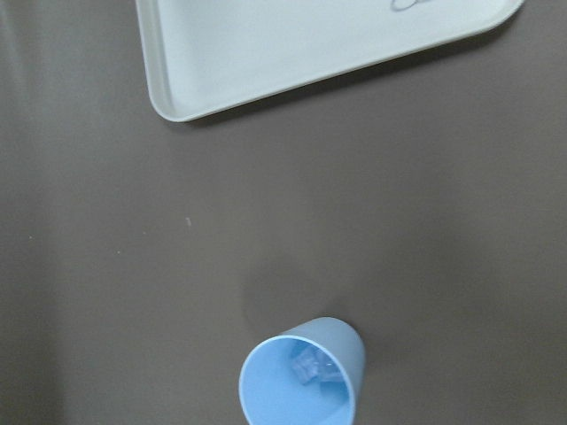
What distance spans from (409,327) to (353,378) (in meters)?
0.075

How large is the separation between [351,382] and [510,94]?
0.215 m

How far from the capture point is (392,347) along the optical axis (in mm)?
309

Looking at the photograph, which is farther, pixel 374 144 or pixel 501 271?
pixel 374 144

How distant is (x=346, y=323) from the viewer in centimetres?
32.1

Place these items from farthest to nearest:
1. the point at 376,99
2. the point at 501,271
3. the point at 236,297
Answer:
1. the point at 236,297
2. the point at 376,99
3. the point at 501,271

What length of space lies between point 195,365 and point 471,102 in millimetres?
317

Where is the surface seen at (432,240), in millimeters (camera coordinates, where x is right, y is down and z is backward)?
(107, 21, -297)

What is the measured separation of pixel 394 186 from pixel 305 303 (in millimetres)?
118

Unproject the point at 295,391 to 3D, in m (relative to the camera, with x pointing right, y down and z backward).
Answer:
(0.008, 0.134, -0.304)

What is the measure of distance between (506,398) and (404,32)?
269mm

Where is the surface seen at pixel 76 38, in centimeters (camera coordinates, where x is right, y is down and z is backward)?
(-21.3, -17.7, -41.8)

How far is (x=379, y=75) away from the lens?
1.008 feet

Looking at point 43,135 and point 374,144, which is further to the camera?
point 43,135

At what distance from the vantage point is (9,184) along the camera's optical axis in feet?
1.517

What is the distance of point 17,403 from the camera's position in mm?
468

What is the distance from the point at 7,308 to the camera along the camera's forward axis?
0.470 m

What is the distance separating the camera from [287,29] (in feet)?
1.088

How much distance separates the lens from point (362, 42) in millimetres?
309

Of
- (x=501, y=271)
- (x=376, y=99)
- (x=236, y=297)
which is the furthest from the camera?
(x=236, y=297)

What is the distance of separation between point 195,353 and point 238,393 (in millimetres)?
53

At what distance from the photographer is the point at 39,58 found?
43.8cm

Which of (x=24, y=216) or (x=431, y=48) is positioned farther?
(x=24, y=216)
